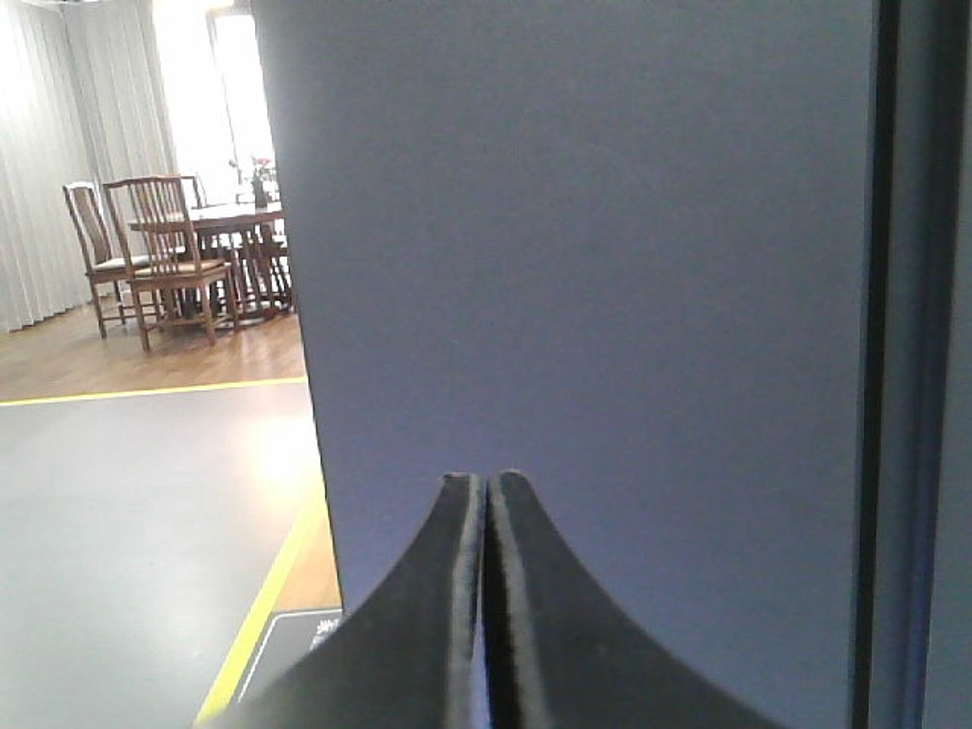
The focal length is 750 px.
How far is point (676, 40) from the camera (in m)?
0.46
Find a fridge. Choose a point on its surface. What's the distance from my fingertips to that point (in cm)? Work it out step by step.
Where the fingertips would meet: pixel (484, 528), depth ~ 12.0 cm
Fridge: pixel (594, 272), depth ~ 50.6 cm
Ahead = object depth - fingertip depth = 50.6 - 12.0 = 38.6 cm
Right of the fingertips ~ 7.5 cm
Down from the fingertips ~ -7.7 cm
Total distance = sqrt(ahead**2 + right**2 + down**2) = sqrt(38.6**2 + 7.5**2 + (-7.7)**2) = 40.1 cm
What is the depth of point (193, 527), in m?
2.19
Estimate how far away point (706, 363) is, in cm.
52.0
